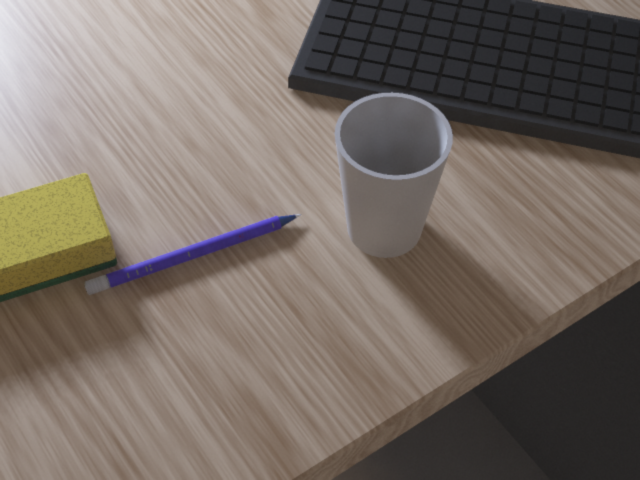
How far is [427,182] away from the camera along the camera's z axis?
0.584m

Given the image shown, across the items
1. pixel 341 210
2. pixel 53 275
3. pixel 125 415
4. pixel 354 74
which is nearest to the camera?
pixel 125 415

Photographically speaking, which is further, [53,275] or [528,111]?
[528,111]

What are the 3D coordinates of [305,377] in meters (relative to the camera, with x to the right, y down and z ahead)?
(-0.008, 0.079, 0.594)

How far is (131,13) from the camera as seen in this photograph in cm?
78.2

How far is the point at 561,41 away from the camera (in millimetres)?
745

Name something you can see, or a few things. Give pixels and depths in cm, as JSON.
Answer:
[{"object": "cup", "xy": [390, 149], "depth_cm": 63.9}]

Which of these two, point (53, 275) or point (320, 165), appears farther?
point (320, 165)

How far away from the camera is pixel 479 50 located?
73.7cm

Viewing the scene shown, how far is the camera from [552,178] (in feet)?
2.255

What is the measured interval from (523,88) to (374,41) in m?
0.112

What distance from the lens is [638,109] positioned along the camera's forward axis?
70.3cm

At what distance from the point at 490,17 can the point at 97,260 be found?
0.341 meters

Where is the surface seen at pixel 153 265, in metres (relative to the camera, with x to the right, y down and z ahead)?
(-0.102, 0.016, 0.631)

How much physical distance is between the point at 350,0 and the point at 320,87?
8.7 centimetres

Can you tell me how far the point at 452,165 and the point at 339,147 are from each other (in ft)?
0.440

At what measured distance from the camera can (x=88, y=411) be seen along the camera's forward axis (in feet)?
1.899

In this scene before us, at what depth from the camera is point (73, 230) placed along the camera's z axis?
2.032 feet
